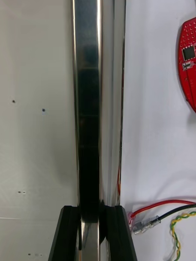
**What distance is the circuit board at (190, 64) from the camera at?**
That's 9.1 cm.

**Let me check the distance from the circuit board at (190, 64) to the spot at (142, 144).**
That's roughly 5.1 cm.

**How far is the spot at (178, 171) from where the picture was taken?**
Maybe 10.9 cm.

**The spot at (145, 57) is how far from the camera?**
The depth is 9.0 cm.

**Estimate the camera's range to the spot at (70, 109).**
Close to 10.0 cm.

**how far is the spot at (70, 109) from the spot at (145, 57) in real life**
5.0 cm

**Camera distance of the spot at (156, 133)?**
Roughly 10.2 cm from the viewpoint.

